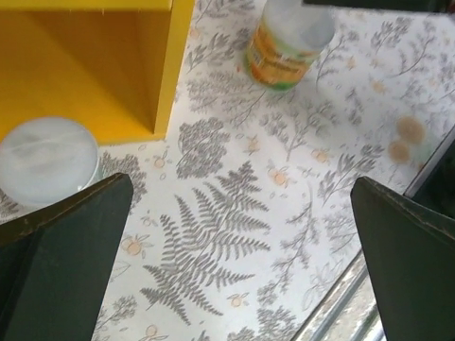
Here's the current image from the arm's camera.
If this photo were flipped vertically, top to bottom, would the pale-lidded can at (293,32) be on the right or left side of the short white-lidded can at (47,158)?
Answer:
Right.
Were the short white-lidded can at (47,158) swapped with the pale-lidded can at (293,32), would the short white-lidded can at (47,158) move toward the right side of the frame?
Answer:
Yes.
